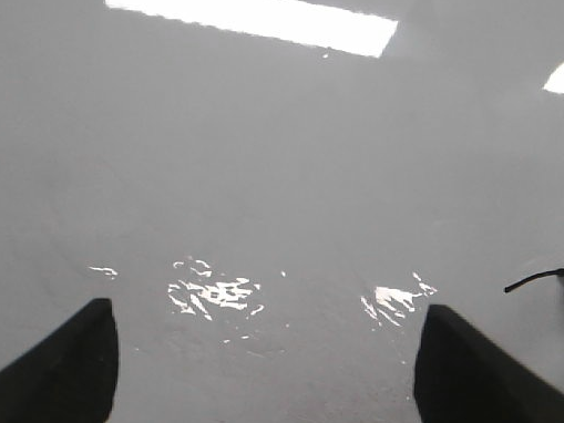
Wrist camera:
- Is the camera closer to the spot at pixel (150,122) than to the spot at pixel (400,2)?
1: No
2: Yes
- 2
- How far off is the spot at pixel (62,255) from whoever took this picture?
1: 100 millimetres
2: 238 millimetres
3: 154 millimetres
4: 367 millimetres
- 2
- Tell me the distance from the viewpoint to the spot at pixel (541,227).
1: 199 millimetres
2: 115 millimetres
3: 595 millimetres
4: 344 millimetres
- 4
